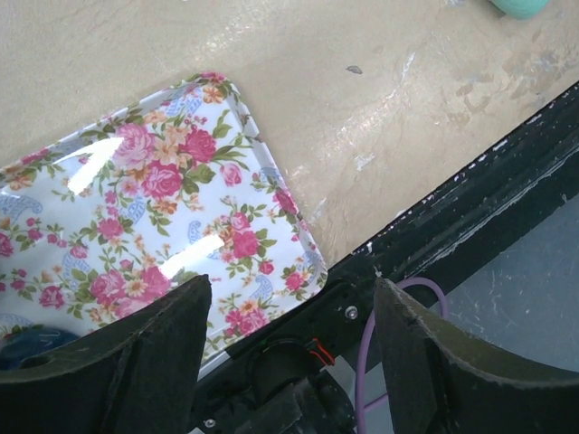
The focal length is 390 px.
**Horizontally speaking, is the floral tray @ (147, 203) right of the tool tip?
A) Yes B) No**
B

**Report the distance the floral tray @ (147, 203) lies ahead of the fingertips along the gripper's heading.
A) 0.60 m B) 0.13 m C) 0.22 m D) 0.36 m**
B

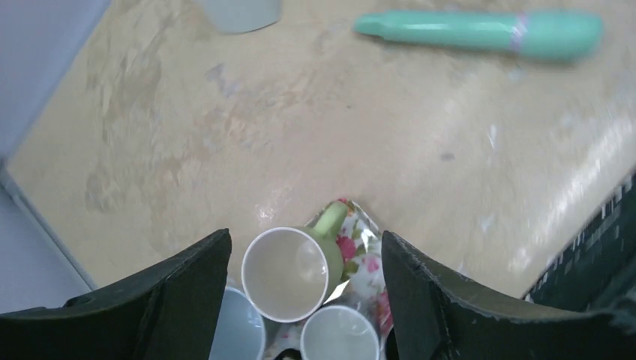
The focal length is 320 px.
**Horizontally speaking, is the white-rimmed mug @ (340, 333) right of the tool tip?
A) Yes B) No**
A

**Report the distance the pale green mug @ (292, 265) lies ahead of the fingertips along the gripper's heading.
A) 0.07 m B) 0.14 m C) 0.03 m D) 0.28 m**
A

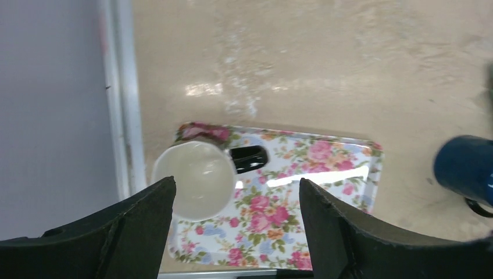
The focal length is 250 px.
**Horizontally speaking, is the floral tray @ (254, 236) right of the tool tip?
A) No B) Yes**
B

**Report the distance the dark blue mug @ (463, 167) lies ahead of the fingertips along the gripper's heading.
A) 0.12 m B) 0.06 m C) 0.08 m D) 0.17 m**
A

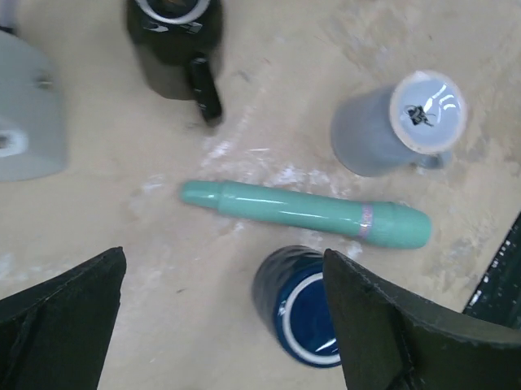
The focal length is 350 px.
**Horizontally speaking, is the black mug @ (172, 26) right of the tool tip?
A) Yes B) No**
B

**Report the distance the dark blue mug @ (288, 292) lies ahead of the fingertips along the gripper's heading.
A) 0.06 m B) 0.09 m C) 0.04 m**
C

